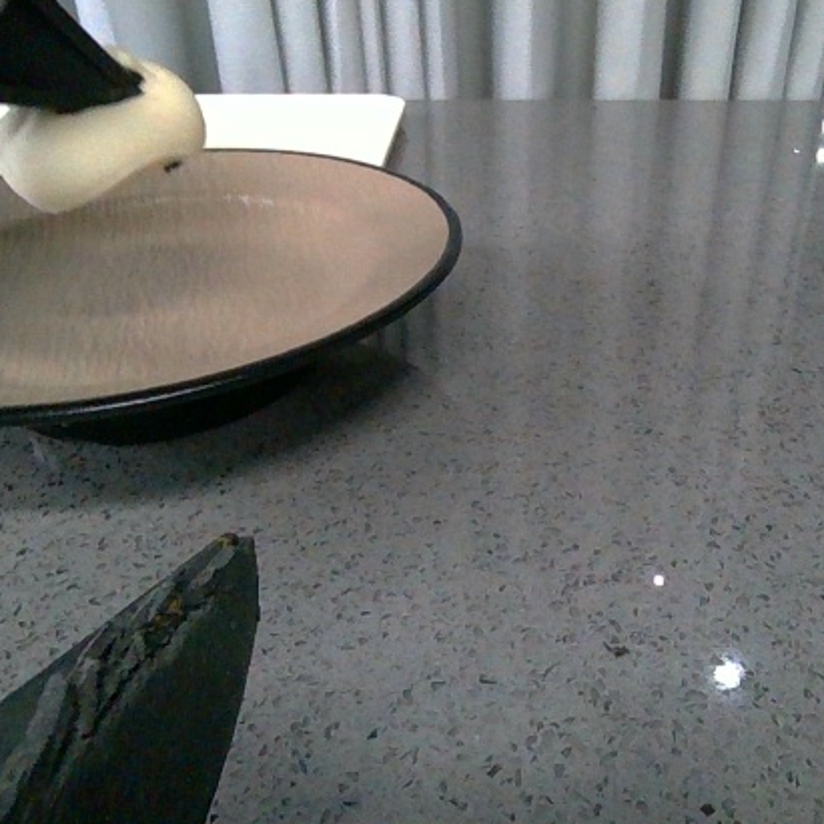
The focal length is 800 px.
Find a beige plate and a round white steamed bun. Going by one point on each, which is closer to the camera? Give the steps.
Beige plate: at (199, 281), depth: about 32.4 cm
Round white steamed bun: at (61, 161), depth: about 28.0 cm
Depths: 28.0 < 32.4
Closer to the camera: round white steamed bun
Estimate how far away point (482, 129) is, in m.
0.622
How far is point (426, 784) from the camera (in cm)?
15.5
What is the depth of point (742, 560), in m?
0.210
